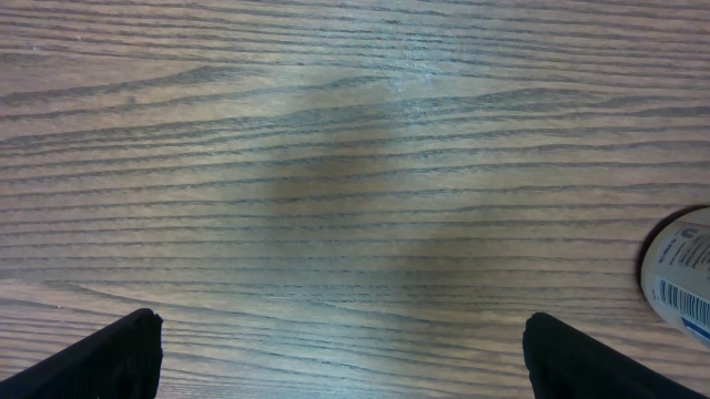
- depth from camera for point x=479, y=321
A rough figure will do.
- Around 20 cm.
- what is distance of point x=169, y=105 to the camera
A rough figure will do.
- Approximately 18 cm.
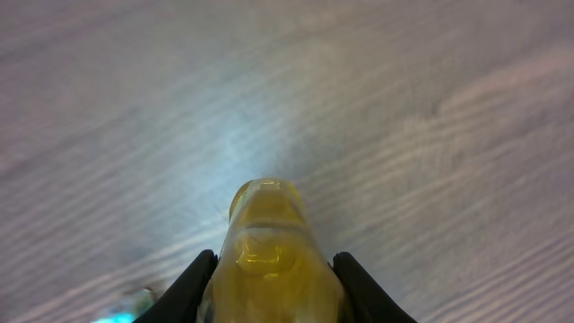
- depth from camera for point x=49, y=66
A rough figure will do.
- Around 25 cm.
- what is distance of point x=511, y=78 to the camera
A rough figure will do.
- Approximately 28 cm.
